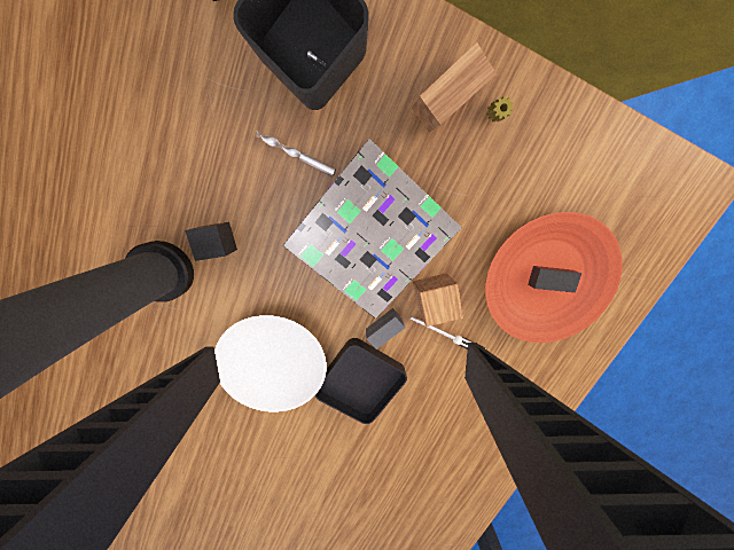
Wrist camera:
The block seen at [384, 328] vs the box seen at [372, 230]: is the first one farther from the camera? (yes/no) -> Yes.
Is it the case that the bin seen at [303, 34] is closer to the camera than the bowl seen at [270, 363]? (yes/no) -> Yes.
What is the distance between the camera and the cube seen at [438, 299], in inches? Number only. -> 16.4
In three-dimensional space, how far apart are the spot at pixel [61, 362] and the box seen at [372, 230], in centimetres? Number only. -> 55.6
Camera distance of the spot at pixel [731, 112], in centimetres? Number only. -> 114.9
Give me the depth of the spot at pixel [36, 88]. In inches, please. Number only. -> 14.6
